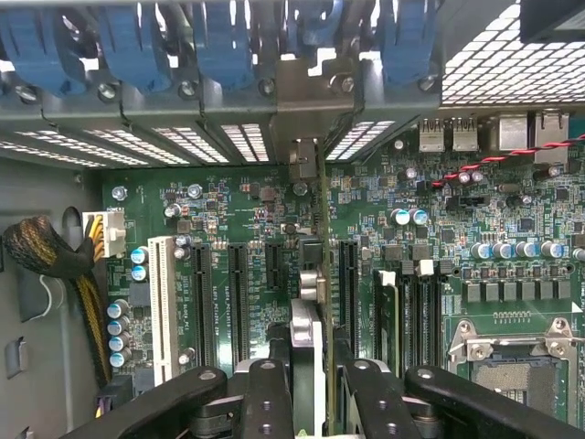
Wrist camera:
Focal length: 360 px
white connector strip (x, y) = column 162, row 305
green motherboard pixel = column 248, row 210
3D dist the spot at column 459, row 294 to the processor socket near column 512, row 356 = 4.8 centimeters
